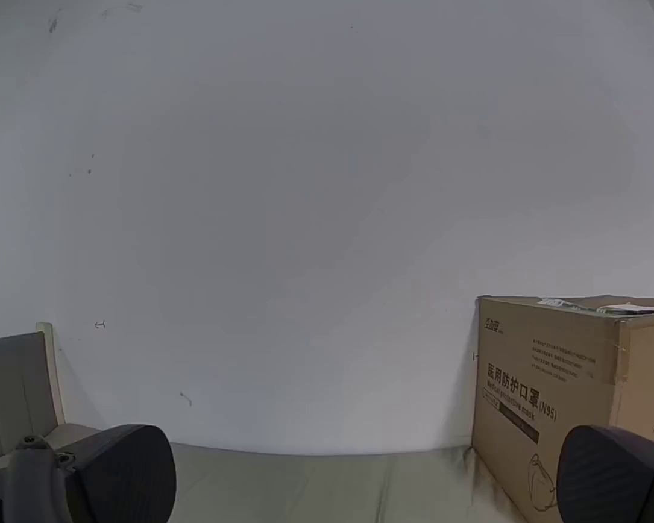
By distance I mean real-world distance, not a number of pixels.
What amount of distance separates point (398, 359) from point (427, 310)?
17.1cm

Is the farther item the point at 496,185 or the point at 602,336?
the point at 496,185

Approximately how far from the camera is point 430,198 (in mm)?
997

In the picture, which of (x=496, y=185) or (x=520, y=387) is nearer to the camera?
(x=520, y=387)

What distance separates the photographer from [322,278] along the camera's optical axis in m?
1.000

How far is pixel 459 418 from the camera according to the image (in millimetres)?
962

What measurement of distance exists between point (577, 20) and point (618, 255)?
1.062 m

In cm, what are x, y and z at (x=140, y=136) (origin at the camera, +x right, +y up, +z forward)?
(-66.3, 43.7, 105.3)

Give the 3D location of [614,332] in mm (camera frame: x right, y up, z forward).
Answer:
(432, -108, 386)

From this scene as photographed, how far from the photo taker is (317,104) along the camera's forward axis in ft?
3.372

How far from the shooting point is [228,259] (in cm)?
101.4

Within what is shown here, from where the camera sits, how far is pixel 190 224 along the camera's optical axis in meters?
1.026

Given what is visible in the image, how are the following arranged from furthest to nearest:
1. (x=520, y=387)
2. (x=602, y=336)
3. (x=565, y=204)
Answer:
(x=565, y=204) → (x=520, y=387) → (x=602, y=336)

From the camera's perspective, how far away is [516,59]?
0.996 metres

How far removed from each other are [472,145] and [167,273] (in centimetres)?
105.3

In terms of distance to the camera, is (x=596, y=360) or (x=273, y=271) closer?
(x=596, y=360)

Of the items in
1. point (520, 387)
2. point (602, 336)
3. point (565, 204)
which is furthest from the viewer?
point (565, 204)

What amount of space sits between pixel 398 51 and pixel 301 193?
0.608 meters

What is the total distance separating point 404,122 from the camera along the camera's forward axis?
39.81 inches

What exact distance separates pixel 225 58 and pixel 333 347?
1050 millimetres

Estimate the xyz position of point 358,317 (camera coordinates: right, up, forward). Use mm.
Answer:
(92, -163, 990)

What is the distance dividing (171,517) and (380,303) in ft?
2.630

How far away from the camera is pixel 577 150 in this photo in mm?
970
